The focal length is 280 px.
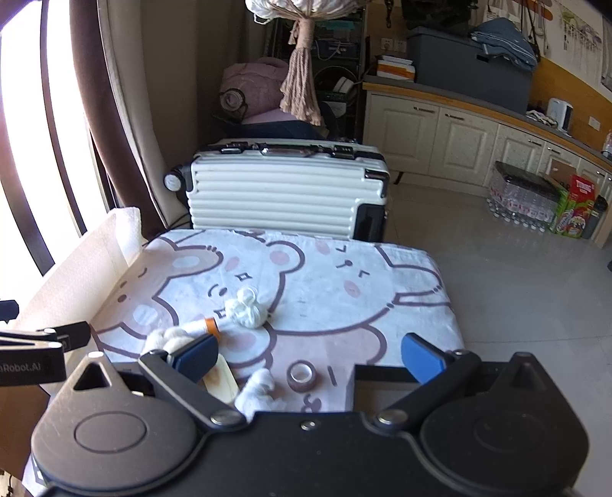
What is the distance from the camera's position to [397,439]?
0.161 feet

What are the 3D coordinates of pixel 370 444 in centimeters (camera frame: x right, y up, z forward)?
(1.2, -3.6, 4.8)

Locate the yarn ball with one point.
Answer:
[247, 312]

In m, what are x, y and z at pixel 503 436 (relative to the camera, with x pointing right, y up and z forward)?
(0.041, -0.036, 0.042)

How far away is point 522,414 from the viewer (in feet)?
0.15

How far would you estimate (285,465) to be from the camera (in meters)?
0.04

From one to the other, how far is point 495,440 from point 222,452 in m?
0.06

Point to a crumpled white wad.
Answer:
(258,386)

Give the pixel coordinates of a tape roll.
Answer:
(302, 376)

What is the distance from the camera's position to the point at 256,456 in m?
0.04

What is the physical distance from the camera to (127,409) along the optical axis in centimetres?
5.0

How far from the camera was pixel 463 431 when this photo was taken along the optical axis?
4.7cm

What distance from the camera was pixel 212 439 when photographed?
0.05m

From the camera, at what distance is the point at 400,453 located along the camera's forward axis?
0.147ft

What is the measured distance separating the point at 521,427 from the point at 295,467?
0.05 metres
